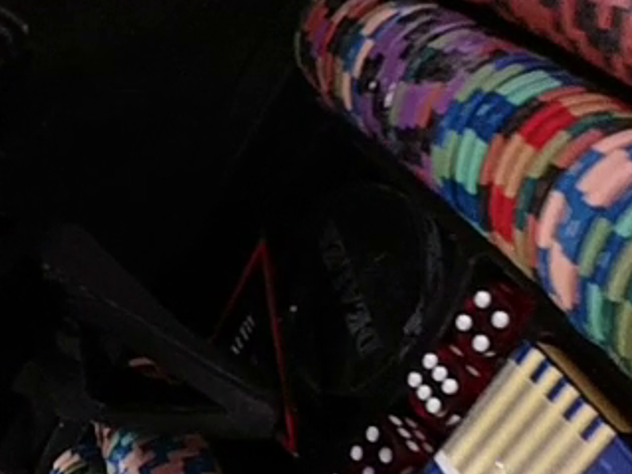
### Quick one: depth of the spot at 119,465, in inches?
about 8 in

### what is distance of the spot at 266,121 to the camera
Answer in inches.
about 8 in

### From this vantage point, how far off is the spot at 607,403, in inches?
about 4 in

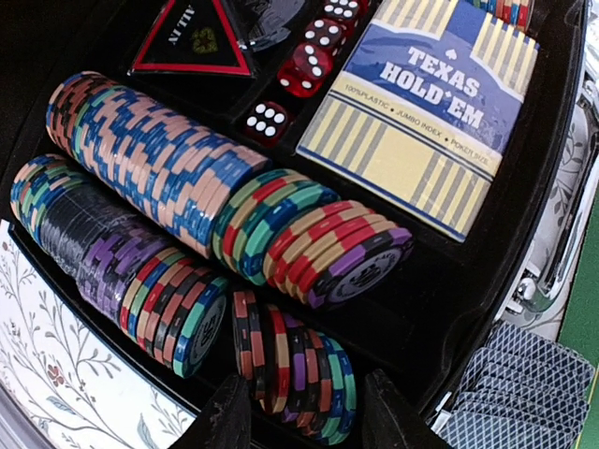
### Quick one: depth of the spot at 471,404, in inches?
about 4 in

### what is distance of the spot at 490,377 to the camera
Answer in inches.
about 4 in

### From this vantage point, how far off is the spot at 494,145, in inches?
about 4 in

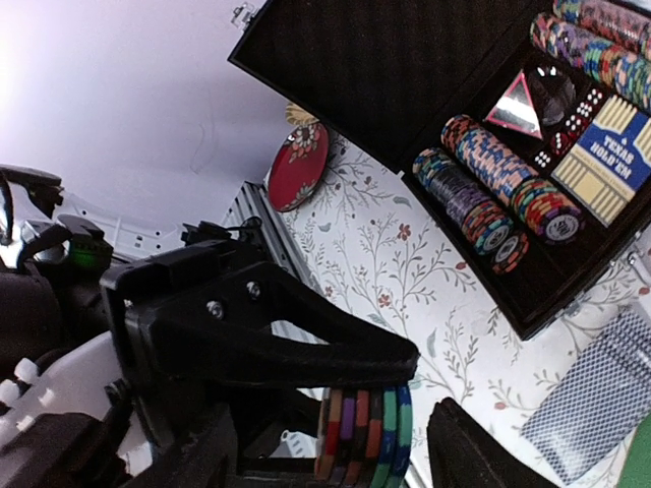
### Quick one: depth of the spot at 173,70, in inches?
about 20 in

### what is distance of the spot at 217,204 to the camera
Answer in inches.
about 29 in

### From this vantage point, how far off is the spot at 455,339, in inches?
about 12 in

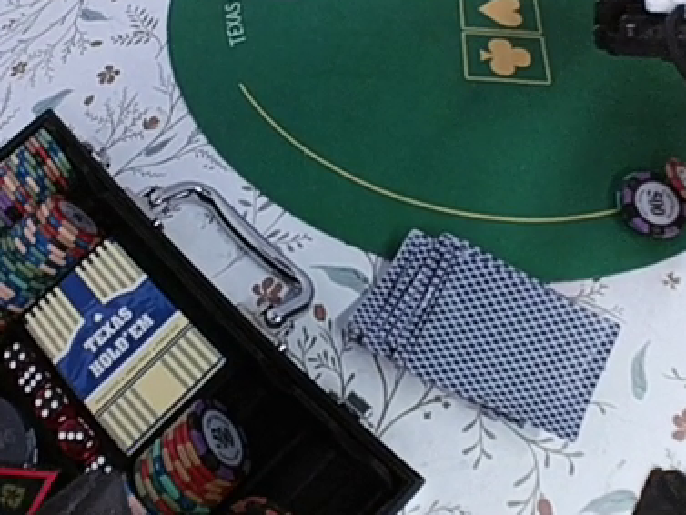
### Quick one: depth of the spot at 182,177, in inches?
about 14 in

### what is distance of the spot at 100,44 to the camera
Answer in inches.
about 16 in

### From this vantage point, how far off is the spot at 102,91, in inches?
about 15 in

